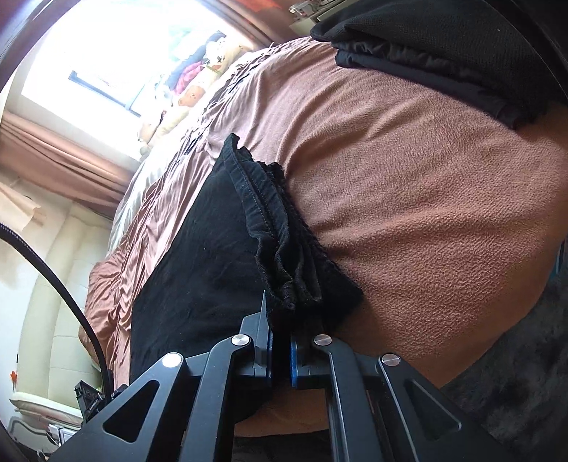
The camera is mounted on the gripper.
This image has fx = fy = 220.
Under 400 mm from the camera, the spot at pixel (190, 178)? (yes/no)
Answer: No
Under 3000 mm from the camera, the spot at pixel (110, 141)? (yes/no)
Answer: Yes
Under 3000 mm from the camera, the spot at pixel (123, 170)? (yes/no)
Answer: Yes
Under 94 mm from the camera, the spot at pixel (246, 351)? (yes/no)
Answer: Yes
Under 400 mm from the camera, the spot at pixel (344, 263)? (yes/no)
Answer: Yes
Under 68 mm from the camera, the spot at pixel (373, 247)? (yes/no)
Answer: No
